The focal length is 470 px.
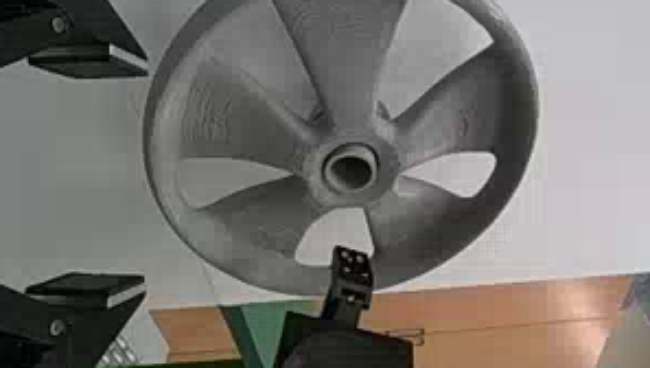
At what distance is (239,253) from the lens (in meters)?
0.393

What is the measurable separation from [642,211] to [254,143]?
0.438m

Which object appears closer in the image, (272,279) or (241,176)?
(272,279)

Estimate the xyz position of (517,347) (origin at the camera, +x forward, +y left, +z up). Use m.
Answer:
(1.543, -0.638, -0.540)

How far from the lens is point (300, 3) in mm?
288

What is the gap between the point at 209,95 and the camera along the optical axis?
12.27 inches

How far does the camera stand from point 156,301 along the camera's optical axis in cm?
61.2

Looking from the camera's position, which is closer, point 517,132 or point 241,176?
point 517,132

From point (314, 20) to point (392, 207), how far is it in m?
0.173

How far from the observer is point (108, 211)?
511mm

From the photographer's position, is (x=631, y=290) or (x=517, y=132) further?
(x=631, y=290)

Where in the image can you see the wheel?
(346, 51)

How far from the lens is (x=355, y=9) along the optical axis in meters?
0.292

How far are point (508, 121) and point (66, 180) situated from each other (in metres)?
0.424

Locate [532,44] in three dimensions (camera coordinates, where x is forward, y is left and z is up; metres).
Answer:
(0.389, -0.176, 0.118)

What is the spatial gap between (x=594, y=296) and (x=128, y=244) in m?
1.362

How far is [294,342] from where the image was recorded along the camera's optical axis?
281 mm

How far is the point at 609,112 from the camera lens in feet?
1.404
